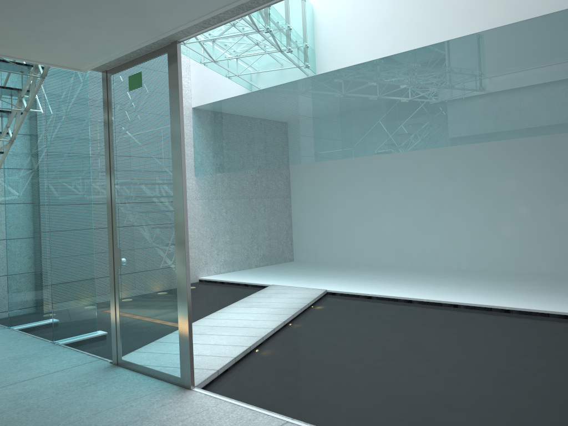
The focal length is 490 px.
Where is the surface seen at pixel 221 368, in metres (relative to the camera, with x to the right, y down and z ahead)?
(-0.41, 1.13, 3.22)

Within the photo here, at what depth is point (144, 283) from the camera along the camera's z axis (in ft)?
10.4

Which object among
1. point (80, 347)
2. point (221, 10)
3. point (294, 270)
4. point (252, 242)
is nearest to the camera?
point (221, 10)

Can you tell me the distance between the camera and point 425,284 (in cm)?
609

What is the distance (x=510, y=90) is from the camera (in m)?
4.60

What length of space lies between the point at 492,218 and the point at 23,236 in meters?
5.85

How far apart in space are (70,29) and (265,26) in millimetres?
2191

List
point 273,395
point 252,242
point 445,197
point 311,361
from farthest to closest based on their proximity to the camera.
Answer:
point 252,242 > point 445,197 > point 311,361 > point 273,395

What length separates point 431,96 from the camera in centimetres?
510

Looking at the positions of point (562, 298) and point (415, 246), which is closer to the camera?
point (562, 298)

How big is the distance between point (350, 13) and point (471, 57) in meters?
1.60

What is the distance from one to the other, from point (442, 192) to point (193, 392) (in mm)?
5573

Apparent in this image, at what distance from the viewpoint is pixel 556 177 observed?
640 centimetres

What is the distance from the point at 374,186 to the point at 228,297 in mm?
3307

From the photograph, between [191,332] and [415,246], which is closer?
[191,332]

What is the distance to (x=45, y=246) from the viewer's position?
4.11m

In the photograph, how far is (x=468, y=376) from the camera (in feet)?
9.94

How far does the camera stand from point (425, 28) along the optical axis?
5.14m

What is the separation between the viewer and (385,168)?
26.4 ft

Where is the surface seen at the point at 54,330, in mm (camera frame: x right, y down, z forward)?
(-1886, 1102, 4032)

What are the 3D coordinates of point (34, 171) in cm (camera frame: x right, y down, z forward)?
(-216, -21, 425)

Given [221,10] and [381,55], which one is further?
[381,55]

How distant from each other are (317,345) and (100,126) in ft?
7.61
